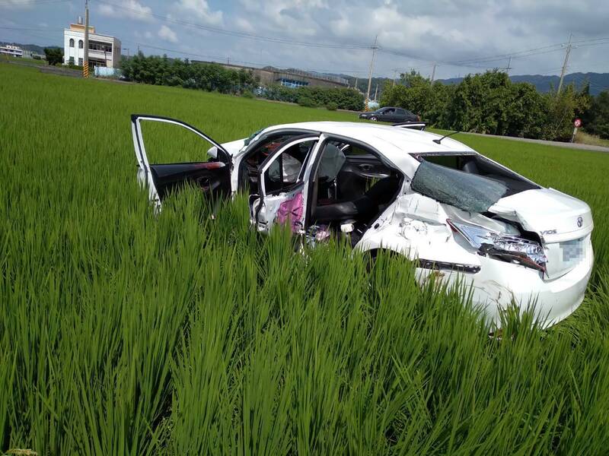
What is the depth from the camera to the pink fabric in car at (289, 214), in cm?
368.8
